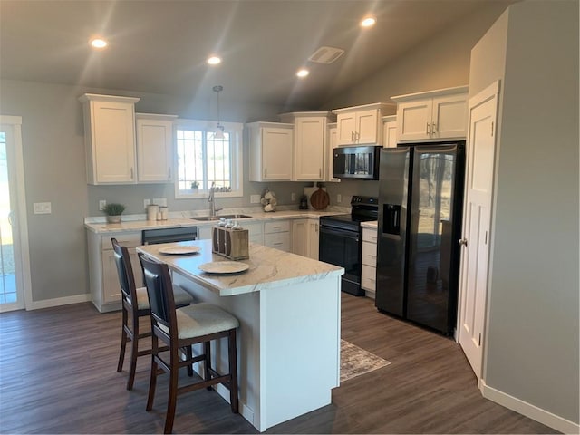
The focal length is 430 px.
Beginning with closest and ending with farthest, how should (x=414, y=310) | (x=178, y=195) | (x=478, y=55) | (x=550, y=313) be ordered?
1. (x=550, y=313)
2. (x=478, y=55)
3. (x=414, y=310)
4. (x=178, y=195)

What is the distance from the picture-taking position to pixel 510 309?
271 cm

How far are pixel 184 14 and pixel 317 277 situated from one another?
250 cm

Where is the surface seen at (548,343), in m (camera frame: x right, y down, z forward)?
(1.55, 0.75, 2.55)

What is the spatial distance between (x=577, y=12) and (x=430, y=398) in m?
2.49

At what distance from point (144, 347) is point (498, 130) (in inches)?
128

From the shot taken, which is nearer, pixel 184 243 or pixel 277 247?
pixel 184 243

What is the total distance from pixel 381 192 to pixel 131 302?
2682 millimetres

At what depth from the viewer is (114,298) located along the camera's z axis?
4523mm

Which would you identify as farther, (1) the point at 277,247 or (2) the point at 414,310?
(1) the point at 277,247

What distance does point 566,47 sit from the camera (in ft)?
7.79

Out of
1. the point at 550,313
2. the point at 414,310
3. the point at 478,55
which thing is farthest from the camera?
the point at 414,310

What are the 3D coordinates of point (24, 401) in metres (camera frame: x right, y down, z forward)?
(-1.76, 1.22, 2.83)

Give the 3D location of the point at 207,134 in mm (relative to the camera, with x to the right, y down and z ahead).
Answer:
(-1100, -1100, 5641)

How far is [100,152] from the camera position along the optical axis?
4.53 m

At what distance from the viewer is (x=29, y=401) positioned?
2.82 m

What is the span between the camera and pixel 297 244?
5.90 meters

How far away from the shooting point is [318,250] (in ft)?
18.5

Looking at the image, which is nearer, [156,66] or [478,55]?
[478,55]

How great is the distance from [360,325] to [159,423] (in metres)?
2.21

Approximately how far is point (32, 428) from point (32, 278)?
8.23ft

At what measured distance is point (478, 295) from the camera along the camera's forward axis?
319 cm

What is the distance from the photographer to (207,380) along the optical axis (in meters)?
2.66
